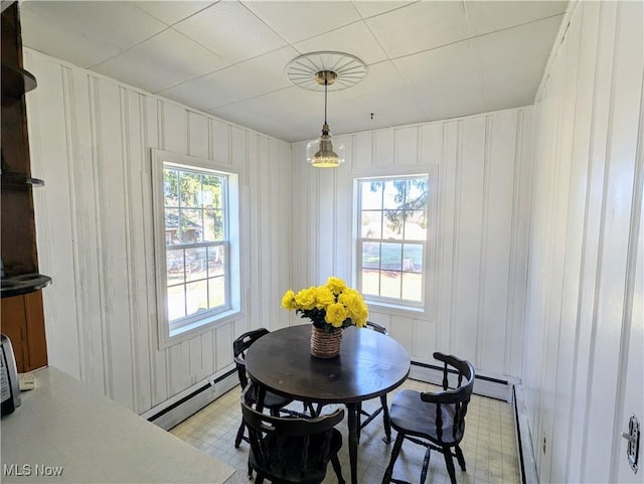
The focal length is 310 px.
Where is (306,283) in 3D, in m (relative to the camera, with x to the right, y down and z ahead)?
(-0.19, 0.51, 3.81)

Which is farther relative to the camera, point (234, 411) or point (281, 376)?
point (234, 411)

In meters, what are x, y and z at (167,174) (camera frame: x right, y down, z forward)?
(-1.29, -0.56, 2.57)

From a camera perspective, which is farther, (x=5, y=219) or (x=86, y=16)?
(x=86, y=16)

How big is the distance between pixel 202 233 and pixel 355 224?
162 cm

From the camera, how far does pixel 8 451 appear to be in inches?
35.3

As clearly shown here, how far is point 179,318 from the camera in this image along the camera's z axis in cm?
271

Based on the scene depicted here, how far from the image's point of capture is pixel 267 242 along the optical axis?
138 inches

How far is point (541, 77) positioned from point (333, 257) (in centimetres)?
240

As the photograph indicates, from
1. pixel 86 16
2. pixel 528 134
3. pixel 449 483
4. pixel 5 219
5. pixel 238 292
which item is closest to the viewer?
pixel 5 219

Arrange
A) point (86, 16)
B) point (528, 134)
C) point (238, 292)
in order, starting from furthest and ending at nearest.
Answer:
point (238, 292) > point (528, 134) > point (86, 16)

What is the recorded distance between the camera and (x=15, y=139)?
1.20 meters

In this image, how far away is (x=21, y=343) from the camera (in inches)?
52.5

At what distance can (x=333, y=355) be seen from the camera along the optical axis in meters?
1.94

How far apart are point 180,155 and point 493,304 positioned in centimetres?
302

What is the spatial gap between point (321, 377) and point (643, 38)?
1.74 metres

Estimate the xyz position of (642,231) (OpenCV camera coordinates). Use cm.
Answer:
(71, -2, 68)

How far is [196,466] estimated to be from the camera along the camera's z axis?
87cm

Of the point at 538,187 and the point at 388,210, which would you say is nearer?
the point at 538,187

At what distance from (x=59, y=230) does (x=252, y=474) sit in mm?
1937

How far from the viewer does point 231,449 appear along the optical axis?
221cm

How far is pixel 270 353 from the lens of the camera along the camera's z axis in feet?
6.61

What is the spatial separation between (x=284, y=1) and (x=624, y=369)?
1.71 meters
